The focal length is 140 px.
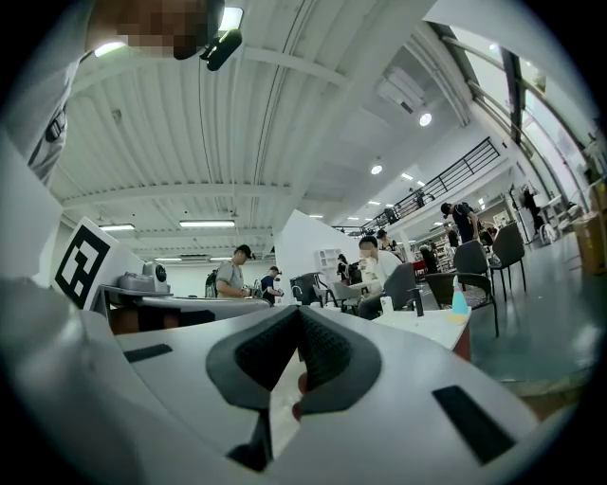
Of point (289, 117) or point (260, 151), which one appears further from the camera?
point (260, 151)

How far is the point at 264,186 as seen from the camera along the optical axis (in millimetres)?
2420

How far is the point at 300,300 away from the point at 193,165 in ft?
10.337

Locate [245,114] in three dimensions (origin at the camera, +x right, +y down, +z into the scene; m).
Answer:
(-0.627, -1.379, 1.236)

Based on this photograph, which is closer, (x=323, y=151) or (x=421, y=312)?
(x=421, y=312)

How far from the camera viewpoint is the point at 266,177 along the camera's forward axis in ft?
7.495

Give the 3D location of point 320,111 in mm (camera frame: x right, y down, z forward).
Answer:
(217, -1463, 1326)

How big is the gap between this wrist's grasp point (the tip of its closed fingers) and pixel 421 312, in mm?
1010

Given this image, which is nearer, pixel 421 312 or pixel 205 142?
pixel 421 312

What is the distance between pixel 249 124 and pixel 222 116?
336 millimetres

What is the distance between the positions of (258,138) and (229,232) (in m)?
2.869

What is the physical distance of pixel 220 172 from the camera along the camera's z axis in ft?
6.387

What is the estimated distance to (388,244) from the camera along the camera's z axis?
2480 millimetres

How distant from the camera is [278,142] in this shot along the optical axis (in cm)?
170.7

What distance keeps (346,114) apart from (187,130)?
6.001 ft

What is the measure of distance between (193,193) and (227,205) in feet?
2.897

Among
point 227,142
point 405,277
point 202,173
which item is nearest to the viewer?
point 405,277

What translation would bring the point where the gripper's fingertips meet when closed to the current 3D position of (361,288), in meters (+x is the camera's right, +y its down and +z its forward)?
(0.860, 0.669, 1.756)

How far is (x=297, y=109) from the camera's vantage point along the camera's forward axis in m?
1.308

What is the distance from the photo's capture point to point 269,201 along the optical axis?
10.010 ft

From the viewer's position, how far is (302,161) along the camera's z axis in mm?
1955

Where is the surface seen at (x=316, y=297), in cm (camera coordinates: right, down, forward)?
(31.4, 127.7, 286.1)

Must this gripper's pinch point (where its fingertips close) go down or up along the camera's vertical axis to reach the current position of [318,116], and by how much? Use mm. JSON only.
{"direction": "up", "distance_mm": 1494}

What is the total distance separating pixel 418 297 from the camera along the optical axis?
68.8cm

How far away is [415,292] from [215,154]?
8.432 ft

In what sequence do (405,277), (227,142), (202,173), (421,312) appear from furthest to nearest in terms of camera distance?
(202,173), (227,142), (405,277), (421,312)

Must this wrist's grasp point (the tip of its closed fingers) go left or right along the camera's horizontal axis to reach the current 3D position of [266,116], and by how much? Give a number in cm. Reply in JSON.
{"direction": "left", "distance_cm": 40.0}
